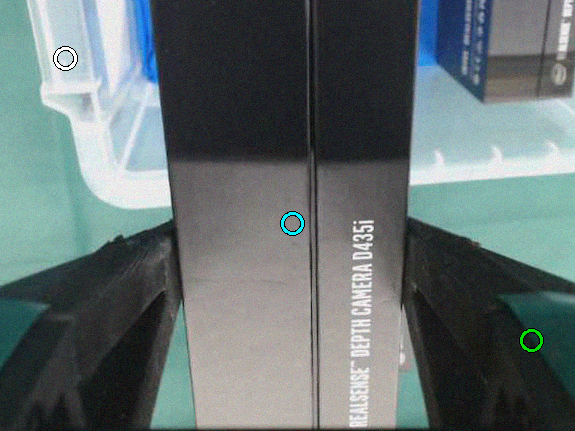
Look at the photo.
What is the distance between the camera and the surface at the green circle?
About 0.091 m.

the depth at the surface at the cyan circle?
I'd estimate 0.149 m.

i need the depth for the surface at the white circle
Its depth is about 0.276 m.

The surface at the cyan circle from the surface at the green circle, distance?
0.068 m

